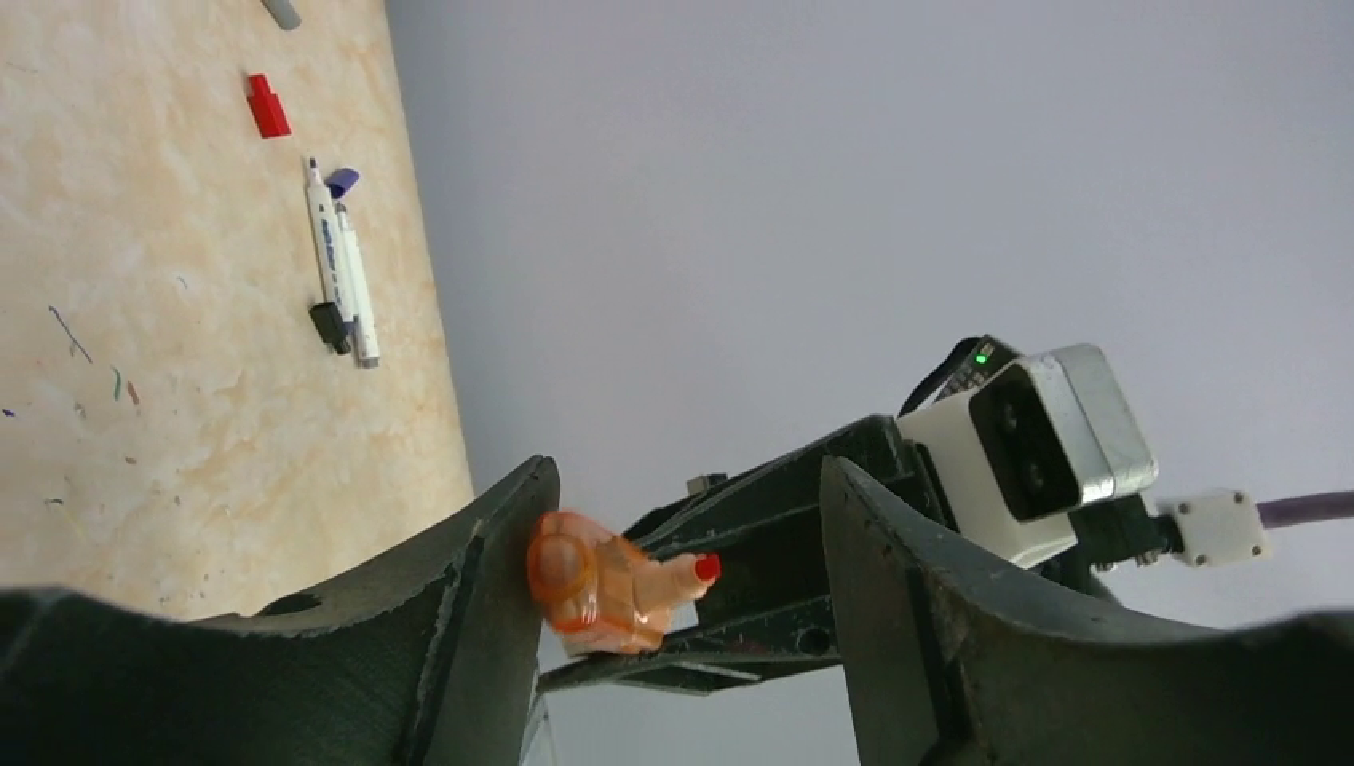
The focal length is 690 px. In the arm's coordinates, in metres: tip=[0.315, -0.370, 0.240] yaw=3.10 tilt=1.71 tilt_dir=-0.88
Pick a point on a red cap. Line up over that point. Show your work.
Red cap: pixel (708, 565)
Spot straight below the gripper: left of the picture
Offset right in the picture ~ 0.026 m
Offset up in the picture ~ 0.013 m
Picture right, in the arm's axes = (cos(yaw), sin(yaw)) = (cos(3.10), sin(3.10)) = (-0.999, 0.042)
Picture up, in the arm's axes = (-sin(yaw), cos(yaw)) = (-0.042, -0.999)
Move = offset right * picture right + offset up * picture up = 0.026 * (-0.999, 0.042) + 0.013 * (-0.042, -0.999) = (-0.027, -0.012) m
New position = tip + move = (0.315, -0.370) + (-0.027, -0.012) = (0.288, -0.382) m
Length of the move = sqrt((-0.027)**2 + (-0.012)**2) = 0.030 m
Lined up already (within 0.02 m)? 0.030 >= 0.02, so no
